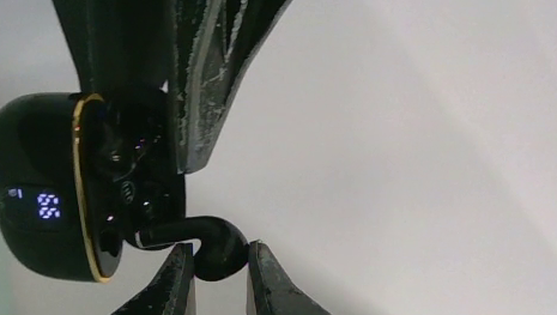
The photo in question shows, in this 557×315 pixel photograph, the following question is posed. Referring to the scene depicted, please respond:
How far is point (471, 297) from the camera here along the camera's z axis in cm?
61.7

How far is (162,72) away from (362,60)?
18.01 inches

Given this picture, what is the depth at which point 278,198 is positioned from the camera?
1.996 feet

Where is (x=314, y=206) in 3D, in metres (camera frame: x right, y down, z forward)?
(0.040, 0.058, 0.610)

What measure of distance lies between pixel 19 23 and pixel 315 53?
13.58 inches

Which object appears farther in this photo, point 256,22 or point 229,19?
point 256,22

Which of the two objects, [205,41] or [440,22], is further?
[440,22]

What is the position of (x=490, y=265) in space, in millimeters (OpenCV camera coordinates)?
(243, 126, 617)

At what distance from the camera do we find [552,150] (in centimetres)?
61.5

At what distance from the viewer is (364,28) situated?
606 mm

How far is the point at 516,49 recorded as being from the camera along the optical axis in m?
0.61

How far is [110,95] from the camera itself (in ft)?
0.47

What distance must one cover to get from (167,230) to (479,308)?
0.57 metres

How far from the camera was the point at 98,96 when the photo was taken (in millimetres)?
133

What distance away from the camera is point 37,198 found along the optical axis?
0.418 feet

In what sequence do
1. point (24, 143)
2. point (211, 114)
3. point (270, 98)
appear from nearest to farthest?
point (24, 143) < point (211, 114) < point (270, 98)

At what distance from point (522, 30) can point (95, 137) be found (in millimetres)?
592

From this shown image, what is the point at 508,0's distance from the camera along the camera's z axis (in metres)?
0.61

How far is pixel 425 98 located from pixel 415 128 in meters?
0.04

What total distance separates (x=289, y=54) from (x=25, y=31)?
0.31m

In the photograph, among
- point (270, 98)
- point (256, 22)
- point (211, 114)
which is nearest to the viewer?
point (211, 114)

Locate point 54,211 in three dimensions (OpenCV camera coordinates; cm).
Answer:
(-5.8, 1.4, 12.8)

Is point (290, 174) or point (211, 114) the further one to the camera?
point (290, 174)
